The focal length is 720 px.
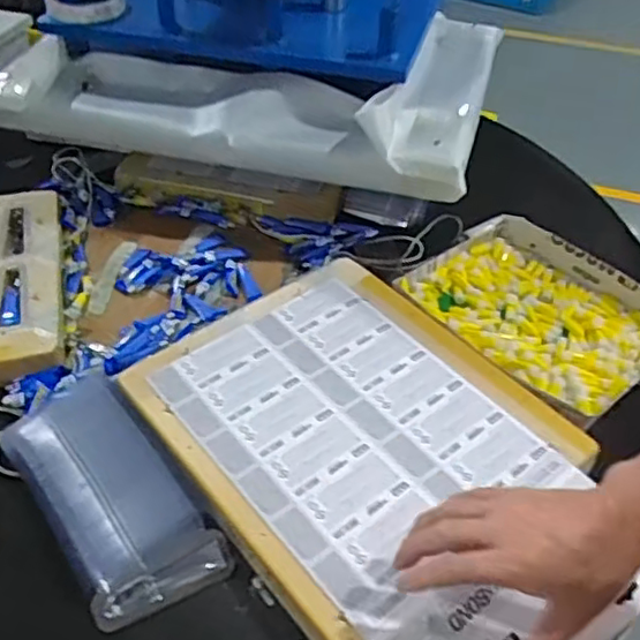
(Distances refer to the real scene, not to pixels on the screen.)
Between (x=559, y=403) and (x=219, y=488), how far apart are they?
31.7 cm

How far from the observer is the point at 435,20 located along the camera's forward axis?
102.4 centimetres

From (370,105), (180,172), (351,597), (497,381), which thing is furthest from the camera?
(180,172)

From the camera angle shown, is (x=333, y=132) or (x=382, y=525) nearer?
(x=382, y=525)

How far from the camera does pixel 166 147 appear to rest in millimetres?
838

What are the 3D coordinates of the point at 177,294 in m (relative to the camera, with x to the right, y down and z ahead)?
(-0.158, -0.028, 0.795)

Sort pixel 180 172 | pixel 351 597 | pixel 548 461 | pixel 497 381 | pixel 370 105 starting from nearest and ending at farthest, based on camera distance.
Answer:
pixel 351 597
pixel 548 461
pixel 497 381
pixel 370 105
pixel 180 172

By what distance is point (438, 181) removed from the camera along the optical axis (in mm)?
775

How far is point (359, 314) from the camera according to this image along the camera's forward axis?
0.740 meters

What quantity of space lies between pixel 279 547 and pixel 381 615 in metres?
0.092

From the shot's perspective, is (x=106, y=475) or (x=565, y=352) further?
(x=565, y=352)

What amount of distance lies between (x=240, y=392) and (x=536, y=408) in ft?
0.891

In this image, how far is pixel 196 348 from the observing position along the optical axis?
0.704m

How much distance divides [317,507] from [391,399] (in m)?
0.131

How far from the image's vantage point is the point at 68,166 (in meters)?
0.981

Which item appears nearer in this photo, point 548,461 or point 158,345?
point 548,461

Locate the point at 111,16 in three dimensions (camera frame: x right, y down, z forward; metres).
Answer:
(-0.242, -0.352, 0.831)

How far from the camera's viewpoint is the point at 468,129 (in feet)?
2.701

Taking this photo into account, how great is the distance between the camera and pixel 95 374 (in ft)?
2.303

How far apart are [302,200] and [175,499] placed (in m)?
0.424

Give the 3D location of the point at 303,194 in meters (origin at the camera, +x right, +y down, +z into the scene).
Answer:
(-0.020, -0.154, 0.881)

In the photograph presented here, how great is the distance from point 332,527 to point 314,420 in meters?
0.107

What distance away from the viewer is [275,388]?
0.671 m
